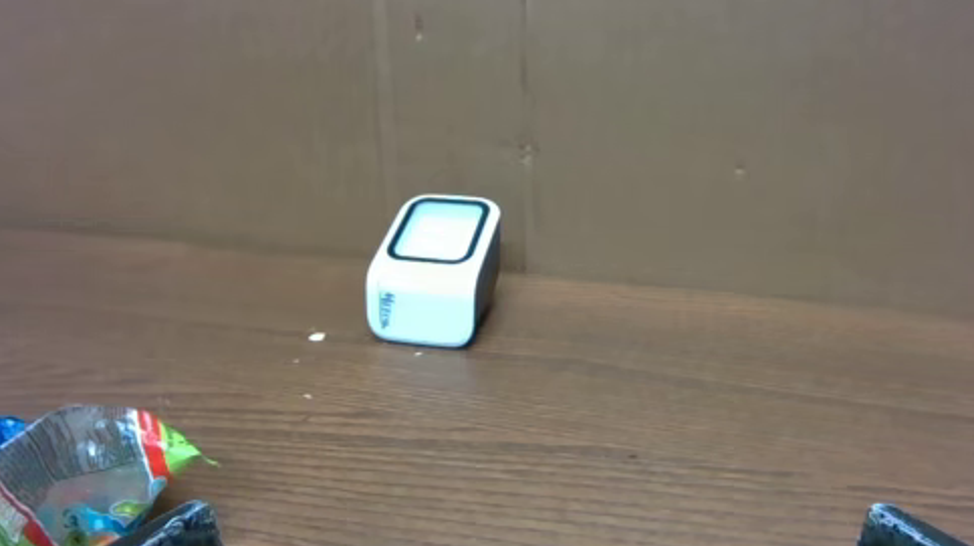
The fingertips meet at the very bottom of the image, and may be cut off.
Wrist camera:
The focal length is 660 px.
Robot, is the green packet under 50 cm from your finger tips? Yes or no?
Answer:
yes
